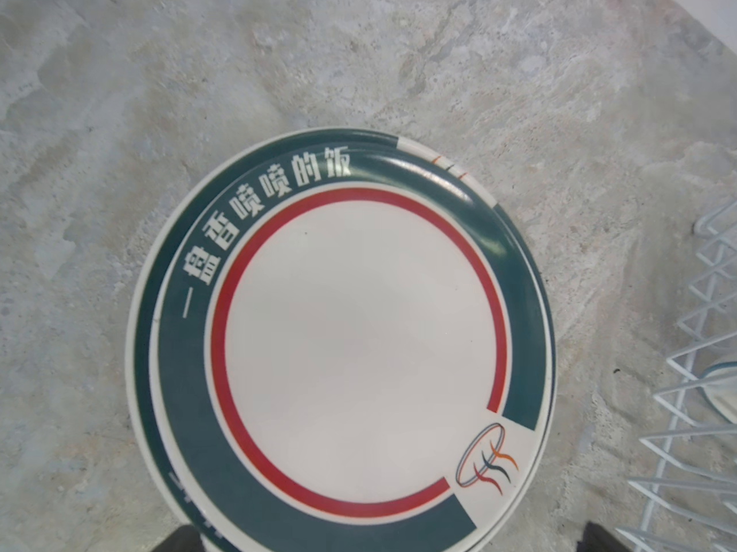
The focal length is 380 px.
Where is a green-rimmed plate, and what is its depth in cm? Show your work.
Pixel: (340, 353)
Endpoints: (127, 344), (554, 381)
Span in the image = √((554 - 127)² + (381 - 344)²) = 429 px
Real span ≈ 19.1 cm
Depth = focal length · real span / span in the image = 380 · 19.1 / 429 = 16.9 cm
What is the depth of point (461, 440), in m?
0.192
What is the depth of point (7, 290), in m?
0.155
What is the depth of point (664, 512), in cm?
24.9
